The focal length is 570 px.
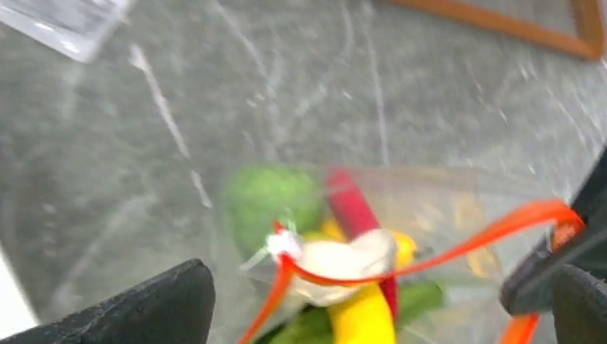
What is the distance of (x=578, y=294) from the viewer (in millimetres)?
114

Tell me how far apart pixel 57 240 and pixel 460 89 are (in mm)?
402

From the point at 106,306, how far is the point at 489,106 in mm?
555

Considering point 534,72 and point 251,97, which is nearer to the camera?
point 251,97

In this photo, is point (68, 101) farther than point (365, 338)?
Yes

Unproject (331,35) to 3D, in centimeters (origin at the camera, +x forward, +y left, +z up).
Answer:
(56.0, -2.9, 13.1)

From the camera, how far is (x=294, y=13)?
55.3 centimetres

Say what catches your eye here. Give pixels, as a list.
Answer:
- zip-top bag (439,196)

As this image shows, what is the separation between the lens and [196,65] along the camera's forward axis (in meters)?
0.498

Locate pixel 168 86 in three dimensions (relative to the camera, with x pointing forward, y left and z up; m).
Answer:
(0.483, 0.104, 0.067)

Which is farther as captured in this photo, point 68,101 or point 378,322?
point 68,101

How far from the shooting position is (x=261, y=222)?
1.528ft

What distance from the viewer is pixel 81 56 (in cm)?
46.4

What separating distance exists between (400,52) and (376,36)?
0.029 m

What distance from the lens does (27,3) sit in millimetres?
466

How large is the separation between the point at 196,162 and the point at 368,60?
0.203 m

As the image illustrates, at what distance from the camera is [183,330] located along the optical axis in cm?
13.3

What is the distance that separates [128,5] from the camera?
0.496 meters
